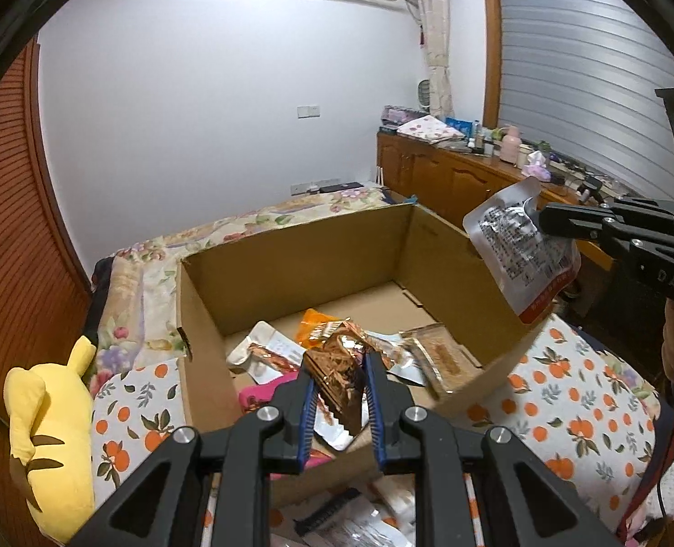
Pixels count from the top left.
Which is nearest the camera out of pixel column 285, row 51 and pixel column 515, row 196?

Pixel column 515, row 196.

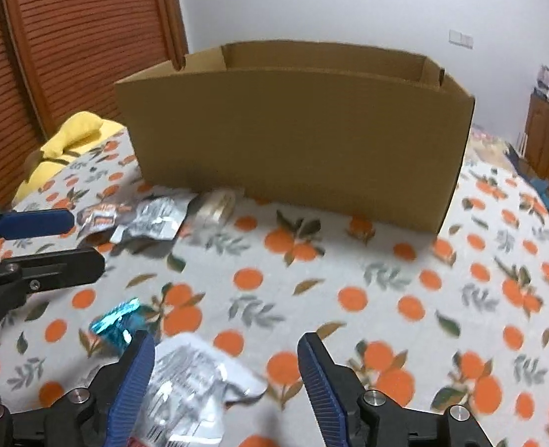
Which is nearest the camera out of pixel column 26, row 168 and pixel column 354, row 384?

Pixel column 354, row 384.

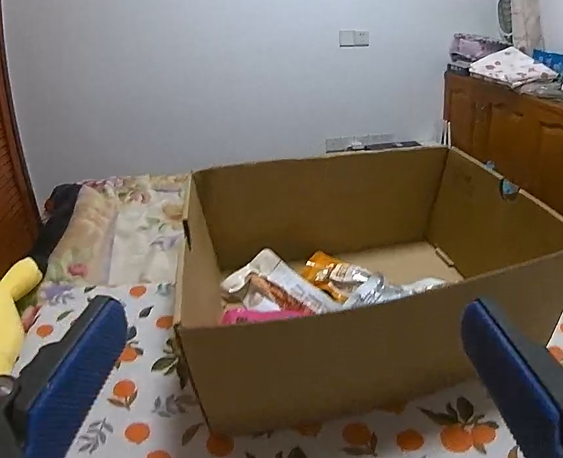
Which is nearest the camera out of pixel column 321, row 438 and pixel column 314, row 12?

Pixel column 321, row 438.

